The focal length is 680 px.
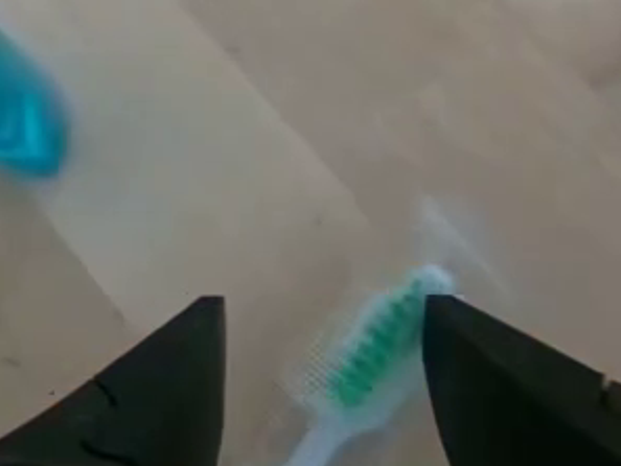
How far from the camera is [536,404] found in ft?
0.241

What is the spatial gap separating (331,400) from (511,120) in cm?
6.1

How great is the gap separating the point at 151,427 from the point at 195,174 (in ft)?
0.230

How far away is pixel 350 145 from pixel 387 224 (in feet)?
0.054

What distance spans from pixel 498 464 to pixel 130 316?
0.070 meters

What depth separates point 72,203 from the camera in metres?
0.126

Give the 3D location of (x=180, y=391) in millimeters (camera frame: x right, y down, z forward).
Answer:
(-14, 17, 72)

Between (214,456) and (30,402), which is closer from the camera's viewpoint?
(214,456)

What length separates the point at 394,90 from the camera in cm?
12.9

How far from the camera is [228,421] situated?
0.398 ft

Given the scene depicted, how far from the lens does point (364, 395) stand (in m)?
0.120

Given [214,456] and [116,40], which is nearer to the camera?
[214,456]

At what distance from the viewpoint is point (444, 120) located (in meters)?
0.129

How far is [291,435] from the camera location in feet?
0.397

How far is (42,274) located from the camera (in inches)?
4.90

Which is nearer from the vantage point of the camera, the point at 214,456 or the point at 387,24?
the point at 214,456

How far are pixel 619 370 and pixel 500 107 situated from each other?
5.1 centimetres

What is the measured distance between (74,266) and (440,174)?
0.232 feet

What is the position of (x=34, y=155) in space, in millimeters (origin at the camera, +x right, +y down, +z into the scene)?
(-50, -14, 118)

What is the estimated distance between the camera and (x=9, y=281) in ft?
0.407

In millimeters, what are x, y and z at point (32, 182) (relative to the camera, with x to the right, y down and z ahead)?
(-54, -10, 127)
